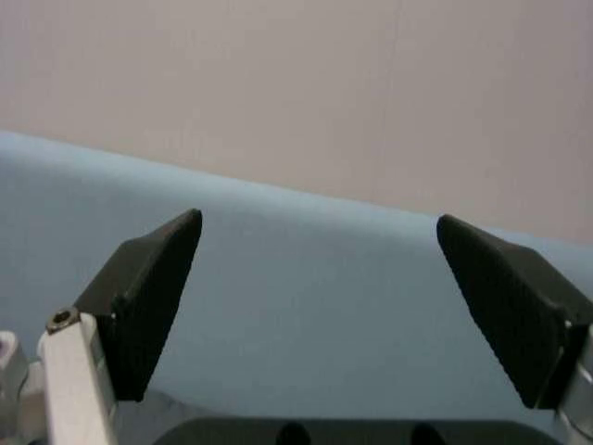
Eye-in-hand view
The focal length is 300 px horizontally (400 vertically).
> the depth at the point at (273, 303) (centimeters)?
60.9 cm.
> Along the viewing direction, how far away is the point at (149, 79) (centimeters)?
67.7 cm.
> Need depth of the point at (317, 133) from the camera. Report lengths in centimeters.
68.1 cm.
> What's the z-distance of the point at (203, 116) from the camera (centimeters)?
68.7 cm.
